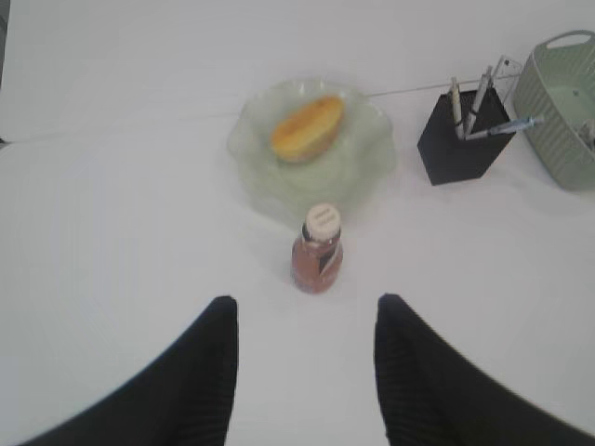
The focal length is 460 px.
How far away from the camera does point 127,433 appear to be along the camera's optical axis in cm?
6.4

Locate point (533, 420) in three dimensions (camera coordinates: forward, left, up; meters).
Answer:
(0.067, -0.034, -0.031)

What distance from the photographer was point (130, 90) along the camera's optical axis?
68.6 cm

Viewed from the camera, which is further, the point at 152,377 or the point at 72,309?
the point at 72,309

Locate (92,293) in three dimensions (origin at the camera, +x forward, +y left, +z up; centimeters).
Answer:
(55.0, 24.5, -10.2)

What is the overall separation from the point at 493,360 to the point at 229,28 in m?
0.61

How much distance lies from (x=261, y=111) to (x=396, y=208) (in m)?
0.22

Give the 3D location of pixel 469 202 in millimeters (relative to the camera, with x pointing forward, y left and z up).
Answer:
(615, -230, 8)

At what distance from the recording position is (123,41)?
28.67 inches

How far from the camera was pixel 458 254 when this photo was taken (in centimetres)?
58.1

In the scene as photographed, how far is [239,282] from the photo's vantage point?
1.836 feet

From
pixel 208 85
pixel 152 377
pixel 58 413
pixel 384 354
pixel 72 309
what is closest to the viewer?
pixel 152 377

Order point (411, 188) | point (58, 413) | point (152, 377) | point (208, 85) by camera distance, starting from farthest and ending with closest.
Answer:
point (208, 85) > point (411, 188) > point (58, 413) > point (152, 377)

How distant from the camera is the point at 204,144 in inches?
25.51

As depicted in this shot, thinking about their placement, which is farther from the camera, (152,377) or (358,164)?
(358,164)

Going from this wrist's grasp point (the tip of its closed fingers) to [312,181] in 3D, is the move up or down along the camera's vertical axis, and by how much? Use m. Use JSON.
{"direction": "up", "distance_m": 0.067}

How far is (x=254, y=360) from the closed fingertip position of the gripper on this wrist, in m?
0.43

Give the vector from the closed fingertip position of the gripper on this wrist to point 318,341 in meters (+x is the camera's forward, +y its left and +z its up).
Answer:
(0.409, -0.022, -0.123)

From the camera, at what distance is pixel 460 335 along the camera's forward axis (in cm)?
53.5

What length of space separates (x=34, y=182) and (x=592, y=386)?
0.72m

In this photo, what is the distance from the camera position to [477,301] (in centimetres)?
55.4

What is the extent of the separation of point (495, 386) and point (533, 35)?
823 millimetres

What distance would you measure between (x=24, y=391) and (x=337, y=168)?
1.486 ft

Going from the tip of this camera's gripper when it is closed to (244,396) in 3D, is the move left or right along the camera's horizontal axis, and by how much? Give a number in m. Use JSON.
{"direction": "left", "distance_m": 0.060}

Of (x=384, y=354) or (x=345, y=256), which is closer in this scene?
(x=384, y=354)

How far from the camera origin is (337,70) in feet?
2.34

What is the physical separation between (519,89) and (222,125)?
42.5 cm
